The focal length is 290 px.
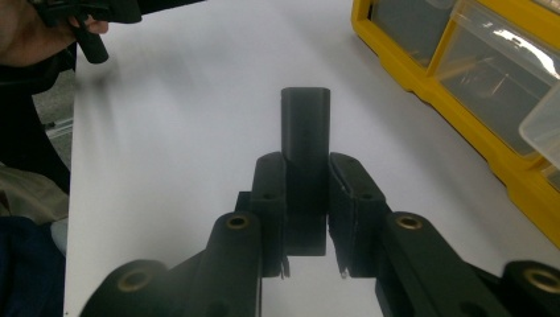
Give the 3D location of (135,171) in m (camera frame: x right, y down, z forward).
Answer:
(-0.141, 0.013, 0.280)

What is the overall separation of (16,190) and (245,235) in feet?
1.590

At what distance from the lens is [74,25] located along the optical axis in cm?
29.8

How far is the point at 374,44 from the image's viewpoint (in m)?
0.337

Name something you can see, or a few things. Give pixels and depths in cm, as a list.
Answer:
- black block (304, 141): 9.3 cm

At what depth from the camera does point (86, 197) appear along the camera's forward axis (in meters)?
0.267

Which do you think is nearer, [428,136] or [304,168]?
[304,168]

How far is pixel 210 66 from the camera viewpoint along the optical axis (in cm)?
36.3

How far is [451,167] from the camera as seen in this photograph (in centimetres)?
25.3

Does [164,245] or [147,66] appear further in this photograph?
[147,66]

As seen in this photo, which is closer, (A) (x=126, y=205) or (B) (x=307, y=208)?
(B) (x=307, y=208)

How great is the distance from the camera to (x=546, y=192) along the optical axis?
8.21 inches

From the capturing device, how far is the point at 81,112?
33.3 cm

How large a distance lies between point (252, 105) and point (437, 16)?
19.5cm

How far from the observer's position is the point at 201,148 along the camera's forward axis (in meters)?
0.289

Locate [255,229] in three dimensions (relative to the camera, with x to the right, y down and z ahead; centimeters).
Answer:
(-0.6, 1.7, 6.7)

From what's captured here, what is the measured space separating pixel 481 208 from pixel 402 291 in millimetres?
220

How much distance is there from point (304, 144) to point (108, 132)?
0.293m
